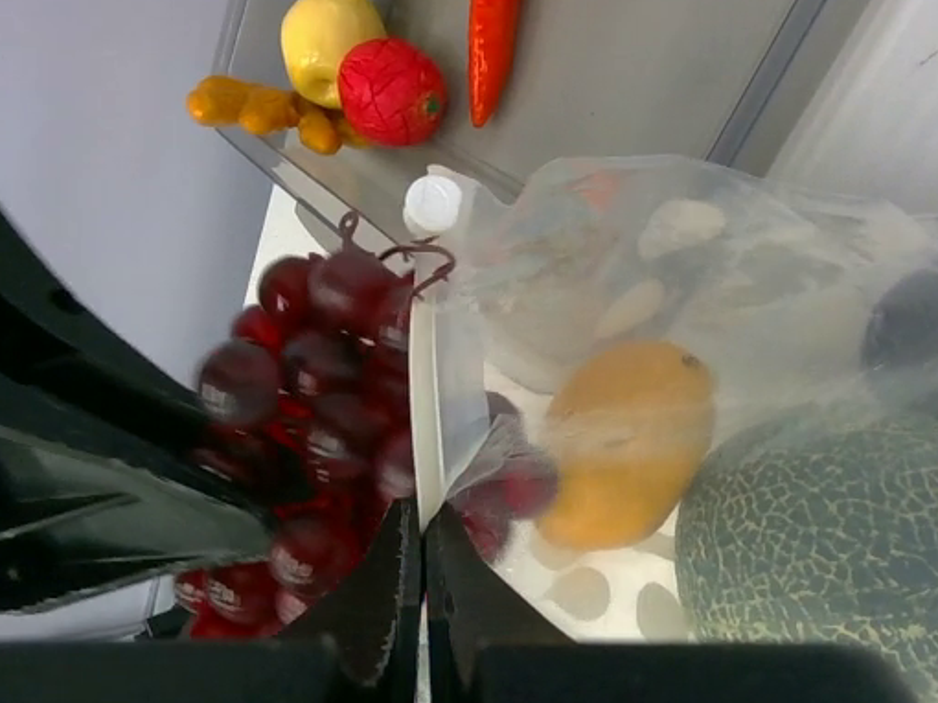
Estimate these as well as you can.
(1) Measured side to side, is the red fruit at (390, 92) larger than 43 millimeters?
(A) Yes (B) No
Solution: A
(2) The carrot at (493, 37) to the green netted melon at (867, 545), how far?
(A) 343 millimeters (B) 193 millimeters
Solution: A
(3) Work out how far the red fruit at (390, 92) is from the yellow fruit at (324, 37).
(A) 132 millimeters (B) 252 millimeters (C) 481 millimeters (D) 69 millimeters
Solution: D
